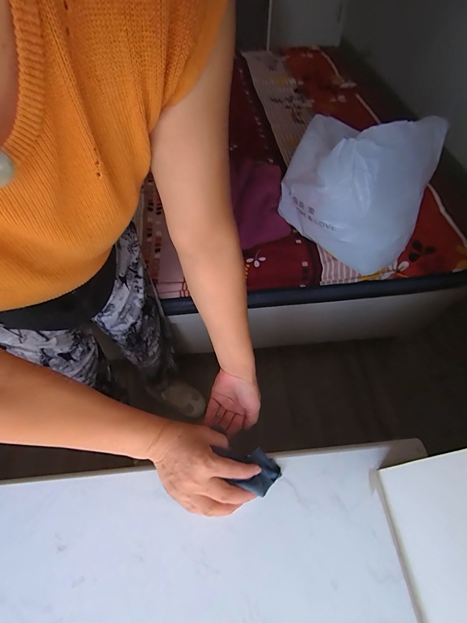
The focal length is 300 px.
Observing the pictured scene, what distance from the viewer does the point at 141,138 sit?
0.740ft

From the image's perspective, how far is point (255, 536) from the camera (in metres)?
0.378

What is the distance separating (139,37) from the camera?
0.172 metres

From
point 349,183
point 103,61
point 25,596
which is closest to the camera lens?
point 103,61

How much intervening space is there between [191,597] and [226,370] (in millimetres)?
272

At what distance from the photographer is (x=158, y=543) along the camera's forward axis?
0.372 m

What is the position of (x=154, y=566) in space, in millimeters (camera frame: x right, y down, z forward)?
(-96, 310, 360)

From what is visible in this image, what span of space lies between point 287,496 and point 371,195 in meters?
0.601

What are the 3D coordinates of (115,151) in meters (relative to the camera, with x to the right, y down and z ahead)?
(-0.092, -0.125, 0.230)

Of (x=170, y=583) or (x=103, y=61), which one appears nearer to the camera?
(x=103, y=61)

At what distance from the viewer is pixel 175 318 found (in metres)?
0.895

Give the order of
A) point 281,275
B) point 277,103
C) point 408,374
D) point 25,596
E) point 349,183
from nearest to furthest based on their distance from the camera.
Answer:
point 25,596
point 349,183
point 281,275
point 408,374
point 277,103

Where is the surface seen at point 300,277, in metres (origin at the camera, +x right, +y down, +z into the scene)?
(0.185, -0.094, 0.819)

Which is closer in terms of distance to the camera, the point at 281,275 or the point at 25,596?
the point at 25,596

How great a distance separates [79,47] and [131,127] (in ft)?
0.167

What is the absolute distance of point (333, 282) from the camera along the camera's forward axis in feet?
2.688

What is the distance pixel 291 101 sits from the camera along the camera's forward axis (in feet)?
4.363

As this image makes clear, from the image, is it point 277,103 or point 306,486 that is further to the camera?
point 277,103

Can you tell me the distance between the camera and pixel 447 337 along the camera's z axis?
3.369 feet

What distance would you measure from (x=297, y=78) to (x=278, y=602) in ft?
6.190

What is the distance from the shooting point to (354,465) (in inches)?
16.30

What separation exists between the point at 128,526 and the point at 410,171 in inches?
31.80

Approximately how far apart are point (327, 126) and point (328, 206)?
247mm
